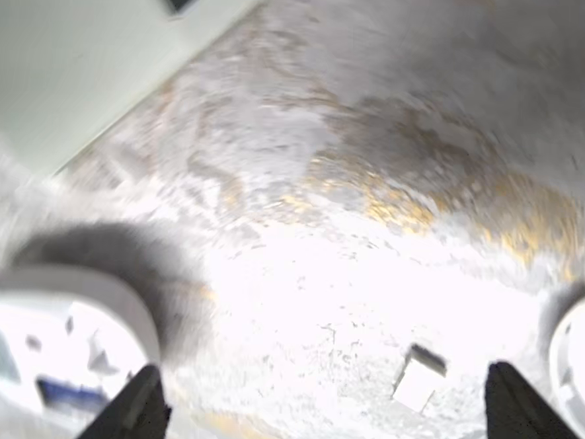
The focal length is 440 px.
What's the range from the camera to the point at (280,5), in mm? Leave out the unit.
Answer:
159
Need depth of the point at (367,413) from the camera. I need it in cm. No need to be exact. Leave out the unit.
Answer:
19
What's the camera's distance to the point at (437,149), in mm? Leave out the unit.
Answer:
157
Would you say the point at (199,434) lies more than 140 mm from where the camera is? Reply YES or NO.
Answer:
YES
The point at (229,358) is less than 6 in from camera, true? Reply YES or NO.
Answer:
NO
